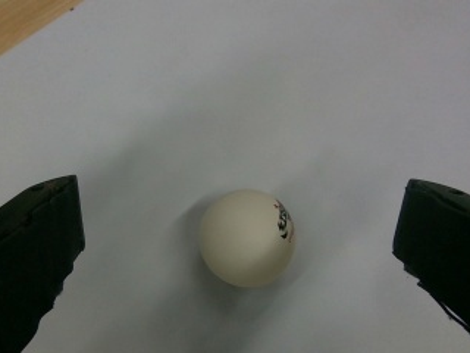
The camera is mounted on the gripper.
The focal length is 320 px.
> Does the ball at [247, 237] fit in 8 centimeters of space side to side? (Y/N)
Y.
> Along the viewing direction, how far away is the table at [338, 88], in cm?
17.8 centimeters.
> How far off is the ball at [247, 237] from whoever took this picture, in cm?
11.8 centimeters.
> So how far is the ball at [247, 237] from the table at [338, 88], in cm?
11.1 centimeters.
